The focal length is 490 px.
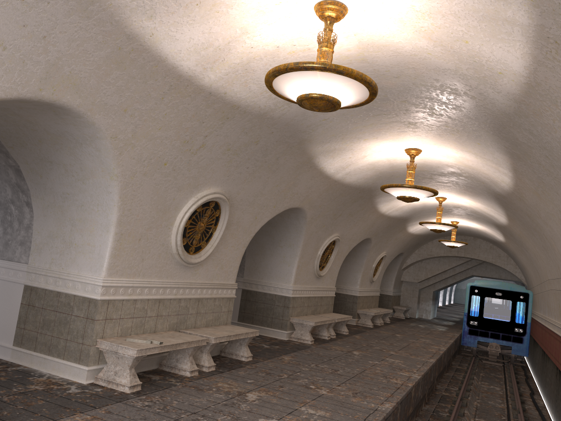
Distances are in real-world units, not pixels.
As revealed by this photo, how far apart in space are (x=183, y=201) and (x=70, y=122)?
2.10 m

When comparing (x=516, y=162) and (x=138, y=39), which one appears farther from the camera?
(x=516, y=162)

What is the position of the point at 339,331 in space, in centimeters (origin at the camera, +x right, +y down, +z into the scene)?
(164, 338, 1374)

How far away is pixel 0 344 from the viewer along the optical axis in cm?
634

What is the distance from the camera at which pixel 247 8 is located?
4.43 m

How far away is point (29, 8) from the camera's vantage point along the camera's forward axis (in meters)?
3.68

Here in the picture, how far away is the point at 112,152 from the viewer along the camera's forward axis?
210 inches

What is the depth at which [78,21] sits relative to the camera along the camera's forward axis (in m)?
3.99

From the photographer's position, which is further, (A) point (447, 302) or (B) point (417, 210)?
(A) point (447, 302)

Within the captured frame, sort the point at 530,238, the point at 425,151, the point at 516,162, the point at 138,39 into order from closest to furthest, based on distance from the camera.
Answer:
the point at 138,39
the point at 516,162
the point at 425,151
the point at 530,238

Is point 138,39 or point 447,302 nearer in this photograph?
point 138,39

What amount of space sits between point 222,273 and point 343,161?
9.85 ft

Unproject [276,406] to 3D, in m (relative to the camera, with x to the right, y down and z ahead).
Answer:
(-0.05, 2.33, 5.85)

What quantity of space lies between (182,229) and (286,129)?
2.06 meters

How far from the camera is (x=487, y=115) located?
581 centimetres

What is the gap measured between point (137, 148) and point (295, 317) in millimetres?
6944

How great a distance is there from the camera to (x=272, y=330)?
11320 millimetres

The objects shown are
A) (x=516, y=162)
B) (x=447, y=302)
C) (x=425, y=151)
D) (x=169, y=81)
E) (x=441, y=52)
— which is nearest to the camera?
(x=441, y=52)

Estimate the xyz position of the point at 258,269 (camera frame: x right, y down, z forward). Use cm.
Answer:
(-53, 141, 1170)

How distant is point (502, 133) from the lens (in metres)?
6.09

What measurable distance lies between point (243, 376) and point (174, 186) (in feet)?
9.62

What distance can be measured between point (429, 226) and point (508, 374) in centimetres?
725

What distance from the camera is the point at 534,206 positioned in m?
8.34
